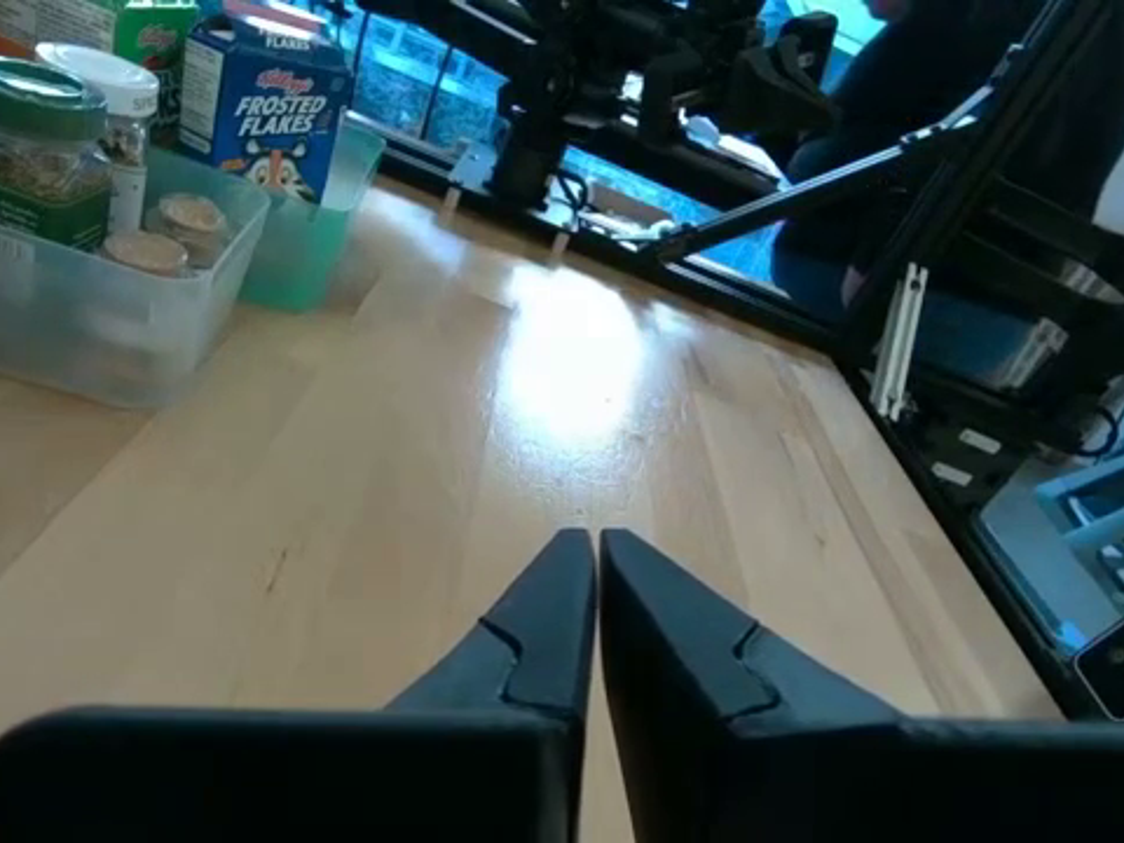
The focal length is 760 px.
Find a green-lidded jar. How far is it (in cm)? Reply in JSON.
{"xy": [26, 162], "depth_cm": 26.0}
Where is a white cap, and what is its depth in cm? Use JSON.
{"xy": [129, 85], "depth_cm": 29.8}
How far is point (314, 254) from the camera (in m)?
0.406
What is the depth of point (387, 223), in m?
0.595
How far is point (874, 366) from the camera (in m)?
0.742
